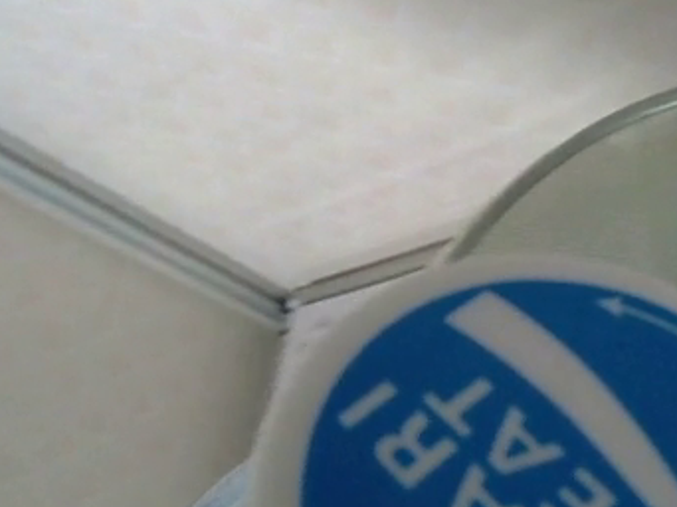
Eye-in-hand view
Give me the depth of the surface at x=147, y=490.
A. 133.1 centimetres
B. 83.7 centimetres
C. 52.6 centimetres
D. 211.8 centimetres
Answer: B.
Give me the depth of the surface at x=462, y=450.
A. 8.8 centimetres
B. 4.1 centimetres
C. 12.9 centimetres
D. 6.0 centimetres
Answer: D.
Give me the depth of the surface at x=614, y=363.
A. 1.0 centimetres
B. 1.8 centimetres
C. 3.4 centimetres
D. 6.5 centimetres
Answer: D.
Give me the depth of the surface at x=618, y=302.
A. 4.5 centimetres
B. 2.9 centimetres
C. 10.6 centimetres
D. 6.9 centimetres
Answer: D.
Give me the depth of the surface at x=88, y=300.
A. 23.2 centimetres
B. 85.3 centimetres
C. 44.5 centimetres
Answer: B.
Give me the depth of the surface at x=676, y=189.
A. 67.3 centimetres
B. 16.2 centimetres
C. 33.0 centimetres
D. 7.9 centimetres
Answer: C.
